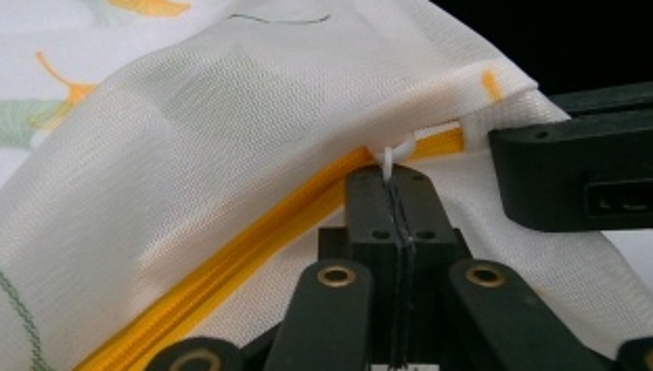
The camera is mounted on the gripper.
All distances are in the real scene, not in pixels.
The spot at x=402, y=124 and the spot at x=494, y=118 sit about twenty-four millimetres from each other.
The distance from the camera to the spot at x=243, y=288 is one hundred eleven millimetres.
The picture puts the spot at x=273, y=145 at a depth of ninety-four millimetres.
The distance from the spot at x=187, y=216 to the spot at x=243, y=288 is twenty-six millimetres.
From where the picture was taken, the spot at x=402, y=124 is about ninety-nine millimetres away.
